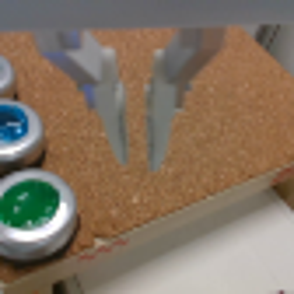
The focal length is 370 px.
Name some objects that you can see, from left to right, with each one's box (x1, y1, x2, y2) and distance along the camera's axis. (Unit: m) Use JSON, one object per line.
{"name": "green push button", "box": [0, 178, 60, 231], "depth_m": 0.267}
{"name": "blue push button", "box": [0, 105, 28, 144], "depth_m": 0.312}

